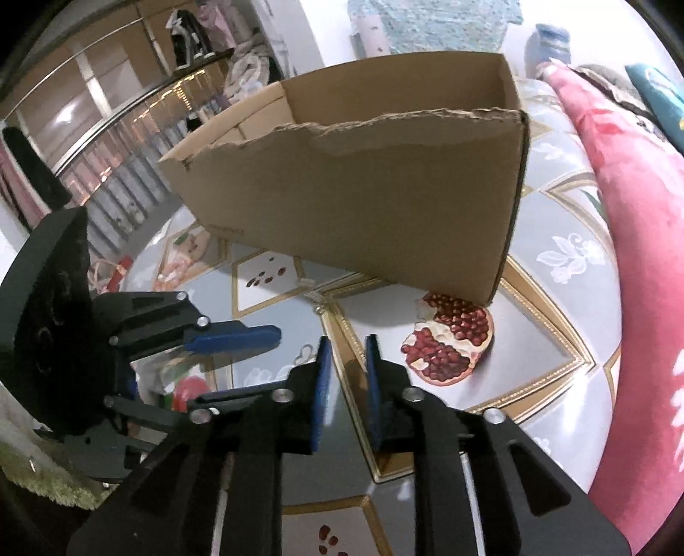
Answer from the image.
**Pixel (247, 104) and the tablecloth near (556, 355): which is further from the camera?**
Pixel (247, 104).

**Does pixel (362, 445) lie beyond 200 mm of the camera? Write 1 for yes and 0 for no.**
0

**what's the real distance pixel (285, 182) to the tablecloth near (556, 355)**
164 mm.

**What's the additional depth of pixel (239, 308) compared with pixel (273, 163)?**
76 mm.

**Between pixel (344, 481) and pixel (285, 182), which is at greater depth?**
Pixel (285, 182).

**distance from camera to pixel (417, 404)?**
77 mm.

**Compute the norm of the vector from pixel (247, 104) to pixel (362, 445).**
332 mm.

